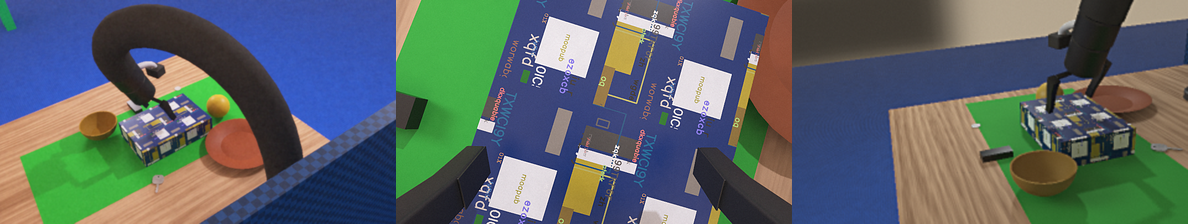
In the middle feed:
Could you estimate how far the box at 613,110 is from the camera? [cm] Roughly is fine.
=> 13 centimeters or so.
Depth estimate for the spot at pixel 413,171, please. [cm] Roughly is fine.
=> Around 18 centimeters.
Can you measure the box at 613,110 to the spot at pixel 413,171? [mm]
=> My estimate is 158 millimeters.
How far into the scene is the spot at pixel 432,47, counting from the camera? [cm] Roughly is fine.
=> Estimated at 18 centimeters.
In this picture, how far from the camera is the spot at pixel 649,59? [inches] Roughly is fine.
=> The depth is 5 inches.
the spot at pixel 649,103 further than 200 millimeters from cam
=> nope
